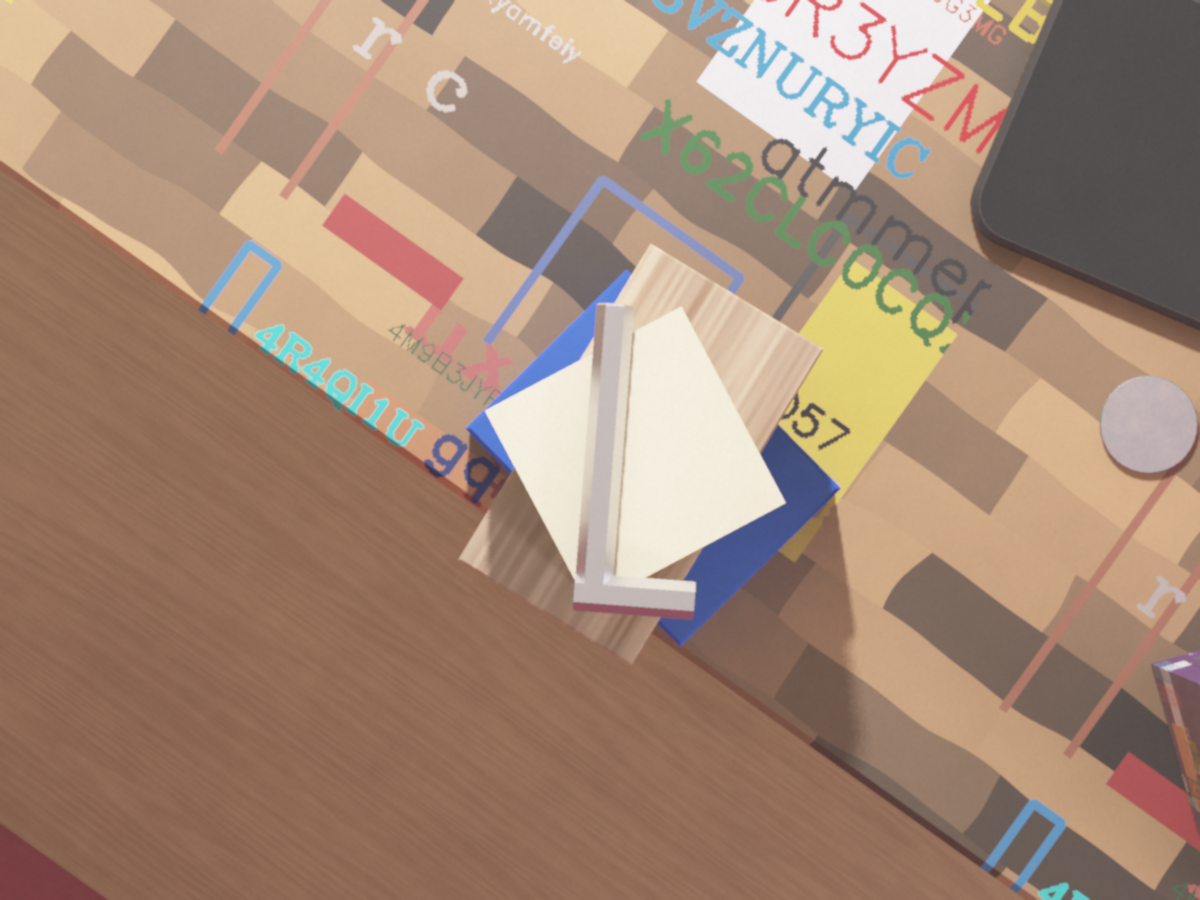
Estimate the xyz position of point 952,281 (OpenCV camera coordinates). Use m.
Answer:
(0.090, -0.043, 0.987)

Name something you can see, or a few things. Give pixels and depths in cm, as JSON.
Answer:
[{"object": "hex key", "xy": [606, 487], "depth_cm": 85.1}]

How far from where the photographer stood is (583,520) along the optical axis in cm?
85.3

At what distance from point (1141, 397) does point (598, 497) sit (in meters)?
0.19

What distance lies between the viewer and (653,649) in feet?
6.34

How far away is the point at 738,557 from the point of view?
0.95 meters

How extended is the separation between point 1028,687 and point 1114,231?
0.386ft

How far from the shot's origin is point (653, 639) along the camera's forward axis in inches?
76.07

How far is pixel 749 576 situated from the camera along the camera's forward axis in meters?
0.95

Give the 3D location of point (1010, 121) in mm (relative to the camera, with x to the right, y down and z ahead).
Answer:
(104, -83, 979)

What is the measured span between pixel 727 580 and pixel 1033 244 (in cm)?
11.7

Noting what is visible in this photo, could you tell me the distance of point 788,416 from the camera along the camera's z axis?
0.99 meters

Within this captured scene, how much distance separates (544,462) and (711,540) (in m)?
0.04

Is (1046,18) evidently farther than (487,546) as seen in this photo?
Yes

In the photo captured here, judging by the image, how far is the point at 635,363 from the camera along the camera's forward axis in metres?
0.86

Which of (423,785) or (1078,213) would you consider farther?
(423,785)

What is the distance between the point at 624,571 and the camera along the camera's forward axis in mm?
858
